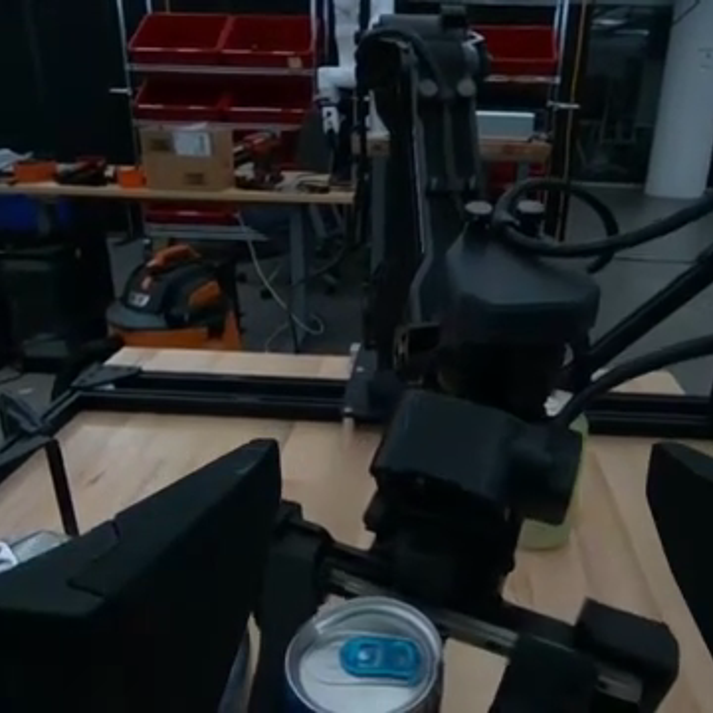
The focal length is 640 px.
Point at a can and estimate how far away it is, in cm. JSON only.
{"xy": [365, 650], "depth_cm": 21.3}
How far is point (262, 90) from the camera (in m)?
4.275
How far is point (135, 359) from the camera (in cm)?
86.1
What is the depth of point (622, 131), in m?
5.167
